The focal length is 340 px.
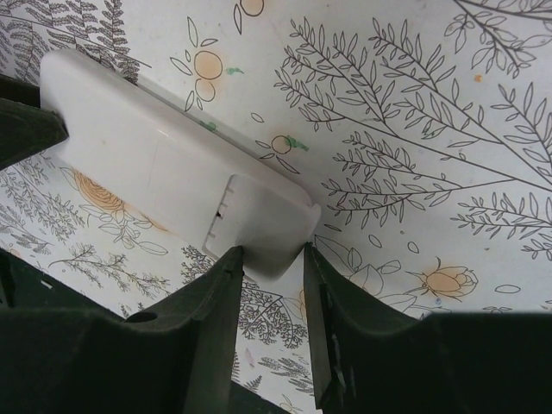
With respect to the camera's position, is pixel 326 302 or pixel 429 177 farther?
pixel 429 177

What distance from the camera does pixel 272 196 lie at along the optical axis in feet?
0.432

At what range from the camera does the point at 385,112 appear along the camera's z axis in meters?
0.120

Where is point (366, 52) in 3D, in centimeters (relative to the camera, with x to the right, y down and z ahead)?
(3.0, -5.3, 11.3)

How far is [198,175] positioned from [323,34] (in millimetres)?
70

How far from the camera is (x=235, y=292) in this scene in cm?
11.6

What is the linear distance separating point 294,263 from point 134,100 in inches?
3.99

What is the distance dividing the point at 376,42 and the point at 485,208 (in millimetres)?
70

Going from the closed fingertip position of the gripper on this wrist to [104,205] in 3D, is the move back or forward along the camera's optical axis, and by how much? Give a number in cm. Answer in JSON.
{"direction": "forward", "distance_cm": 4.7}

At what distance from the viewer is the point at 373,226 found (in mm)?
142

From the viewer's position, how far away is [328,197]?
14.3 centimetres

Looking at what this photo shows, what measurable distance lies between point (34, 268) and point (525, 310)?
32.1 centimetres

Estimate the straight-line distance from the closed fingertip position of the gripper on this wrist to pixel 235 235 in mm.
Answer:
19

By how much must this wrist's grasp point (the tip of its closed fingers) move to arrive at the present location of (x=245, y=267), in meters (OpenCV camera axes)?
(-0.013, 0.007, 0.005)

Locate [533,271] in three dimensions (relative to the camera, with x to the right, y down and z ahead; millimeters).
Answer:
(98, 23, 127)

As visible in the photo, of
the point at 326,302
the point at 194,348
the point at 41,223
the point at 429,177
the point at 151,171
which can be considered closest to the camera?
the point at 194,348

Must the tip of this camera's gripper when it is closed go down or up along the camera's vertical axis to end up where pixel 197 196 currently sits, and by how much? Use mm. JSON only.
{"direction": "up", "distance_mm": 25}

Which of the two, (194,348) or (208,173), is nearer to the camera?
(194,348)

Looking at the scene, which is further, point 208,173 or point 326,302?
point 208,173

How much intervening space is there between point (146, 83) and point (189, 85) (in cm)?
2.2

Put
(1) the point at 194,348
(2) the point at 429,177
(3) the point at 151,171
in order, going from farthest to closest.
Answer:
(3) the point at 151,171 > (2) the point at 429,177 > (1) the point at 194,348

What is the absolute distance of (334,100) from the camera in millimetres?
124

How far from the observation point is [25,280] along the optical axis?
0.283 meters

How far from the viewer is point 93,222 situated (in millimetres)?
208

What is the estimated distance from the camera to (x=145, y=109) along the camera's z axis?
5.32 inches

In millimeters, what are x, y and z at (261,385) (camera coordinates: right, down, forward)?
(-10, 117, 226)

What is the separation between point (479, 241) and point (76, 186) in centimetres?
20.9
